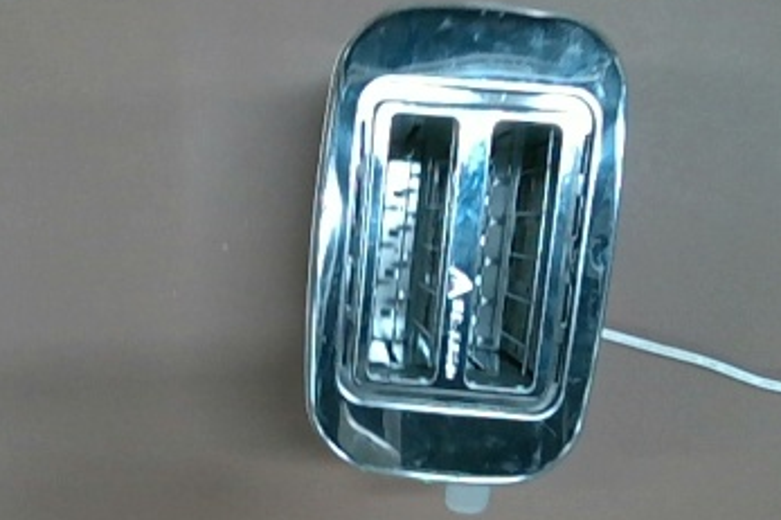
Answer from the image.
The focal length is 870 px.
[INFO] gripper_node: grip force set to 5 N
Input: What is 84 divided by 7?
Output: 84 divided by 7 is 12.
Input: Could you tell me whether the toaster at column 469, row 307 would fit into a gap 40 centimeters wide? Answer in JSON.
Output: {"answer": true}
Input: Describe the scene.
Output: A shiny metal toaster with two slots is seen from above on a plain brownish surface. A pale cord runs off to the right, and a light-coloured tab sticks out at the bottom end.
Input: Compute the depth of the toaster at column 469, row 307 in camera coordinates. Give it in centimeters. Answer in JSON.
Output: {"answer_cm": 45.7}
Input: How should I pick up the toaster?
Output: Make sure it is unplugged and cool, then grip it firmly by its outer sides, keeping clear of the slots and cord.
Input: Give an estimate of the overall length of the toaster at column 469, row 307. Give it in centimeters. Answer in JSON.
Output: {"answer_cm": 24.5}
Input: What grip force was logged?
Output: The logged grip force was 5 N.
